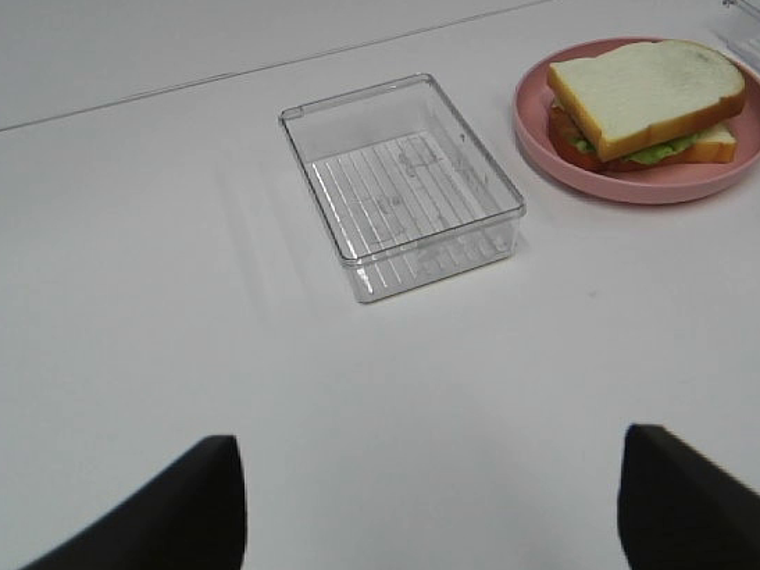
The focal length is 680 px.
Not the pixel distance, the real one: how far is the bread slice at column 634, row 98 from the plate at column 677, row 182? 73 millimetres
Is the breadth of the bread slice at column 634, row 98 smaller than 300 millimetres? Reply YES or NO. YES
